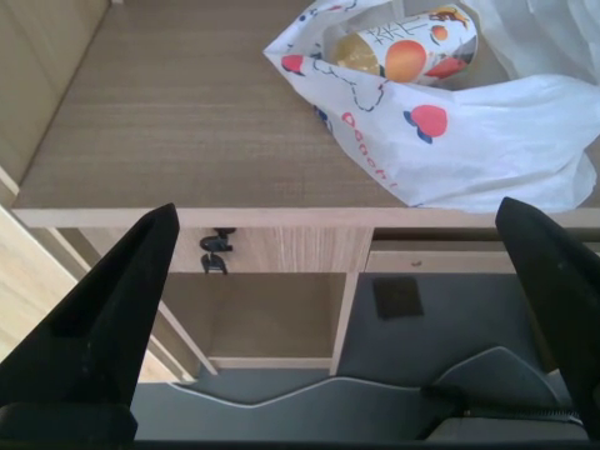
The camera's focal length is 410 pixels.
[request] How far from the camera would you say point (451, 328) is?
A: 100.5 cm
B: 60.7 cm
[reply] A
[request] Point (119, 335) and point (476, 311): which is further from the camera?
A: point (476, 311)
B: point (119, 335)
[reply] A
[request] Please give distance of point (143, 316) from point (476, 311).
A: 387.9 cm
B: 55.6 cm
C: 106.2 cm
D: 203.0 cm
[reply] C
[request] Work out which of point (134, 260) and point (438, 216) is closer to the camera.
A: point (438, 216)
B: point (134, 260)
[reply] B
